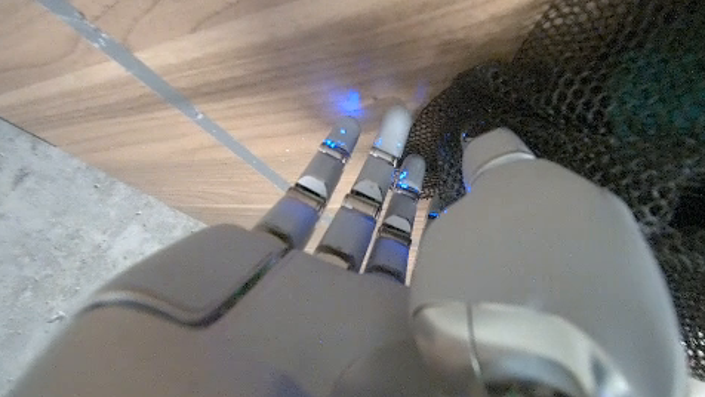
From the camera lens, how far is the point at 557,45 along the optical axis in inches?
3.93

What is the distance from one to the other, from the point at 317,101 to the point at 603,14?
137mm

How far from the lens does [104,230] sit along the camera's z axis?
1.311 ft

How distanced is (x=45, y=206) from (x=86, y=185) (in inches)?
1.42

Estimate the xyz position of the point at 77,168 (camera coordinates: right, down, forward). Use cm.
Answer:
(-27.5, -2.9, 38.1)

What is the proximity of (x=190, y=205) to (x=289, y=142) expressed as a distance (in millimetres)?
241

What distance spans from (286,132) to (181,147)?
11.3 cm

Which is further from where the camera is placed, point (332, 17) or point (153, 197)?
point (153, 197)

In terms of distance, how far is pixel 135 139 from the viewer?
300 mm

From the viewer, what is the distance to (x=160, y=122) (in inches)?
10.25

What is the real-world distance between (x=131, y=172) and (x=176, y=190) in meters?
0.043

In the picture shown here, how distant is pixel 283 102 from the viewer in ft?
0.655

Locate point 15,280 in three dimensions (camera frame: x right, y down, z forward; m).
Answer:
(-0.299, 0.069, 0.346)

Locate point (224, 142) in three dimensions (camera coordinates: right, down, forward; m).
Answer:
(-0.093, -0.038, 0.262)

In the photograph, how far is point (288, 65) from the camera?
0.172 metres

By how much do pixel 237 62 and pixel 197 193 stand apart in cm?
23.0

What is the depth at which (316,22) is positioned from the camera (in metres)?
0.144

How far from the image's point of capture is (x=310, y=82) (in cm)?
17.7

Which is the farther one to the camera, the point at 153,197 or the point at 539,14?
the point at 153,197

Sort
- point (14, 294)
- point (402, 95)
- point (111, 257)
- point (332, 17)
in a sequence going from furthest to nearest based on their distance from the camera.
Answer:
point (111, 257) > point (14, 294) > point (402, 95) > point (332, 17)

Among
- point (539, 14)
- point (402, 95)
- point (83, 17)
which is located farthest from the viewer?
point (83, 17)

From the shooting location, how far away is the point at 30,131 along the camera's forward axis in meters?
0.344
